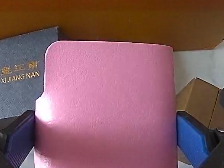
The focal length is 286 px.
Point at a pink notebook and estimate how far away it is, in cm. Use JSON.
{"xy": [105, 110], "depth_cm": 13.2}
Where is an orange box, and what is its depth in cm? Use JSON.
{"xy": [91, 18], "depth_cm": 23.4}
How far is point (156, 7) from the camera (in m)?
0.231
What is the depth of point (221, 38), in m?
0.301
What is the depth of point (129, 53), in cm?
14.0
